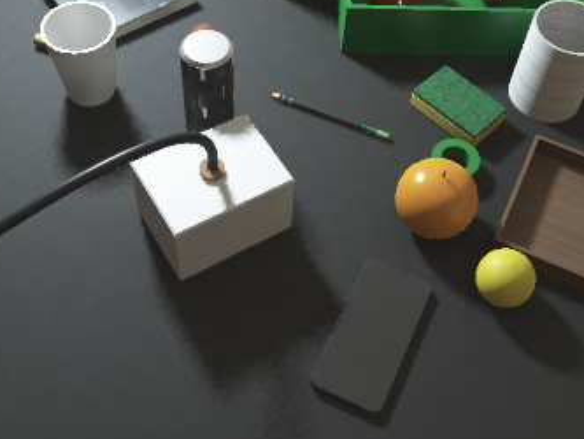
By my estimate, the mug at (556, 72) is 0.92 meters from the camera.
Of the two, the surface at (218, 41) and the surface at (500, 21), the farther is the surface at (500, 21).
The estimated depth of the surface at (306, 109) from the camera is 0.97 meters.
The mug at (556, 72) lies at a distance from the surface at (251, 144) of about 0.35 meters.
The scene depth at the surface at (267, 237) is 0.88 meters.
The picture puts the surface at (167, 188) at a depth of 0.81 meters.
